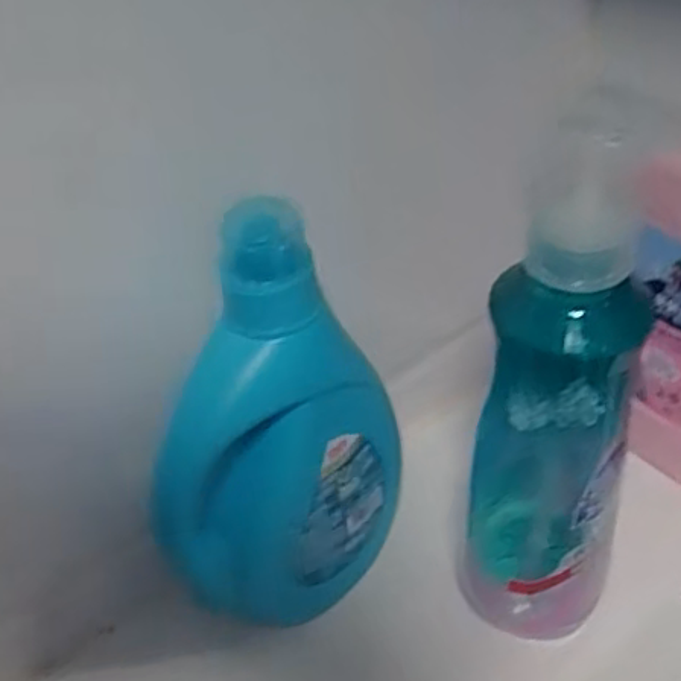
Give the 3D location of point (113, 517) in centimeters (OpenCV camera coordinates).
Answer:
(-12.2, 9.5, 45.6)

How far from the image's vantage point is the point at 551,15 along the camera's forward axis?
0.540m

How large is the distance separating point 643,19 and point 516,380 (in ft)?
1.126

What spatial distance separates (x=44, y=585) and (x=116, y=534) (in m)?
0.044

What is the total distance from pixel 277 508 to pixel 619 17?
391mm

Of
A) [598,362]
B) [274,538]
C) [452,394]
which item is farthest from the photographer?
[452,394]

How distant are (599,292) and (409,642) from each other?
0.251m

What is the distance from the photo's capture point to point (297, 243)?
0.374m

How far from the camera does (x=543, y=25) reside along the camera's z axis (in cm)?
54.5

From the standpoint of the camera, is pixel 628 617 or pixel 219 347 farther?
pixel 628 617

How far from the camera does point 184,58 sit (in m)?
0.480

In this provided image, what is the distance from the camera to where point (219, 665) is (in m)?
0.485

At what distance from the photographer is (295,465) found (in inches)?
16.64

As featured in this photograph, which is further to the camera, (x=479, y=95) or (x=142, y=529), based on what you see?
(x=479, y=95)

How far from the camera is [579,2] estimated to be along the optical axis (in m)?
0.538

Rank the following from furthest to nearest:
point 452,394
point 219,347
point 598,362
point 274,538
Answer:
point 452,394, point 274,538, point 219,347, point 598,362

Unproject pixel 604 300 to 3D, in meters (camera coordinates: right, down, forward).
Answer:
(0.104, -0.016, 0.334)

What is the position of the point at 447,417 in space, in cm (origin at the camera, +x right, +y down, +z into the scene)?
(7.4, 5.3, 58.6)

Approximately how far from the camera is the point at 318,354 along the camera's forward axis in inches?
15.87

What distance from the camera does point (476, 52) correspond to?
0.546 metres

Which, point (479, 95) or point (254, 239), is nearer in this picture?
point (254, 239)

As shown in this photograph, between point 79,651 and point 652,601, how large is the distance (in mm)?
333

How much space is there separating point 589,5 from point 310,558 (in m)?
0.383
